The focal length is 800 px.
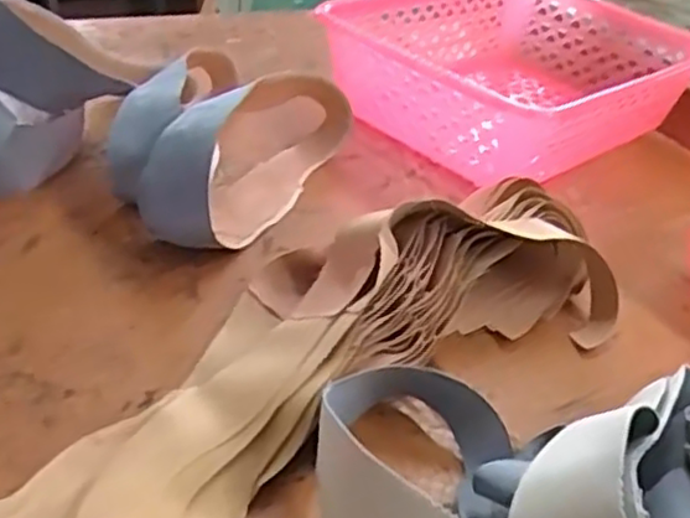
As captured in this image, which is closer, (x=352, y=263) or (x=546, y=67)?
(x=352, y=263)

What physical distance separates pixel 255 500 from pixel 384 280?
0.571ft

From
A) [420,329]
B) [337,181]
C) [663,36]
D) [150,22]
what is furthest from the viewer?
[150,22]

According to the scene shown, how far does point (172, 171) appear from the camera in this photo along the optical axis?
0.643 metres

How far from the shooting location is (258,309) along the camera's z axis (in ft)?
2.041

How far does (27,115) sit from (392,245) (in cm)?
36.1

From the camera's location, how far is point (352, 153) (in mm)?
828

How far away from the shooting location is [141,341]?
0.586 m

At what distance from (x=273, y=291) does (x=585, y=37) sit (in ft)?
2.049

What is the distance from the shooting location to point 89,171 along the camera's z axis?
75.4cm

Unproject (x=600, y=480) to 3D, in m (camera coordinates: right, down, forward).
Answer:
(0.127, 0.110, 0.395)

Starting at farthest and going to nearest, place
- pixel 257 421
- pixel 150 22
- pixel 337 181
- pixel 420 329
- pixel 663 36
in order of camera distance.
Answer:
1. pixel 150 22
2. pixel 663 36
3. pixel 337 181
4. pixel 420 329
5. pixel 257 421

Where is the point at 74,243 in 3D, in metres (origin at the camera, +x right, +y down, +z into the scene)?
(-0.225, -0.013, 0.668)

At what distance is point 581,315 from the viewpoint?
664 millimetres

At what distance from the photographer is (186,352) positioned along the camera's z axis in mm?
583

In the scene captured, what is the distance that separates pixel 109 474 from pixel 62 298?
0.594 ft

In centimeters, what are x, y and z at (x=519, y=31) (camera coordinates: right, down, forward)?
(24.1, -31.4, 108.7)

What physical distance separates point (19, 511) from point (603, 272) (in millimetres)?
470

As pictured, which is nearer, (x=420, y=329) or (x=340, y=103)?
(x=420, y=329)

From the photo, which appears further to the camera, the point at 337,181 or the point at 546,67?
the point at 546,67

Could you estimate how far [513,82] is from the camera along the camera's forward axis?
3.482 feet

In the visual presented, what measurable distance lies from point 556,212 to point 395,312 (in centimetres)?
19.2

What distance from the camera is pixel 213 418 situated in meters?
0.498
